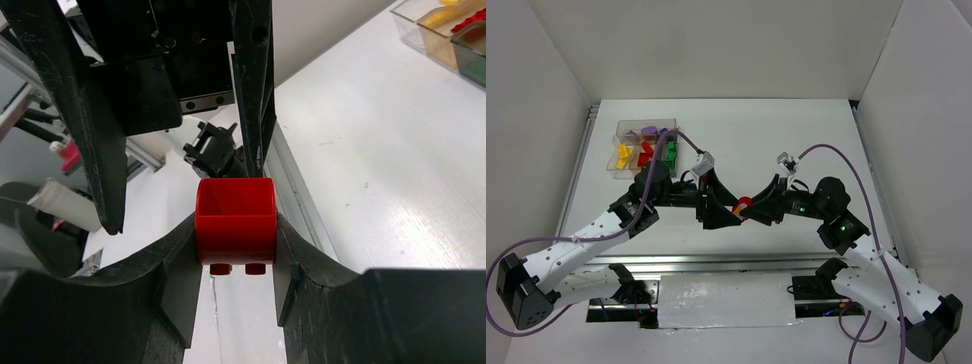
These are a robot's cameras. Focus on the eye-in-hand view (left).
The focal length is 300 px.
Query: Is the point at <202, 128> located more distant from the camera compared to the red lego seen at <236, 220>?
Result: Yes.
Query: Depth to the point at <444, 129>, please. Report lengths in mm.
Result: Around 418 mm.
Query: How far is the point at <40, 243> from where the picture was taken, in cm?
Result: Around 166.7 cm.
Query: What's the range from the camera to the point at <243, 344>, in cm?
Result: Around 41.9 cm.
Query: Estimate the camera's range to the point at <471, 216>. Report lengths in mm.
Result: Around 341 mm.
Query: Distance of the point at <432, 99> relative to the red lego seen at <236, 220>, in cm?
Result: Around 46.7 cm.
